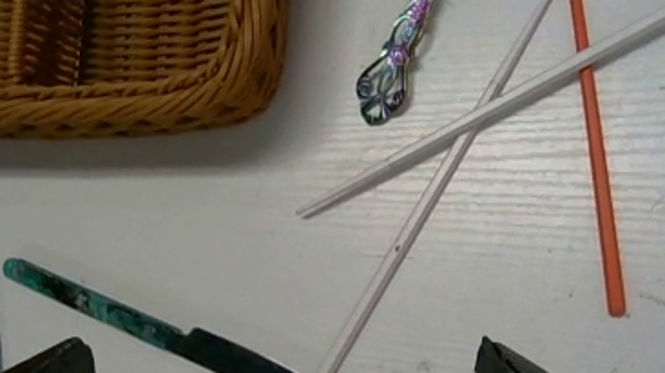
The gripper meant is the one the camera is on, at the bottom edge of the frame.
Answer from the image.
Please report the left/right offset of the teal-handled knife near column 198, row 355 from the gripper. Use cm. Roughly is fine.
Roughly 5 centimetres to the left.
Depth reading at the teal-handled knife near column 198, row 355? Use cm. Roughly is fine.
Close to 35 centimetres.
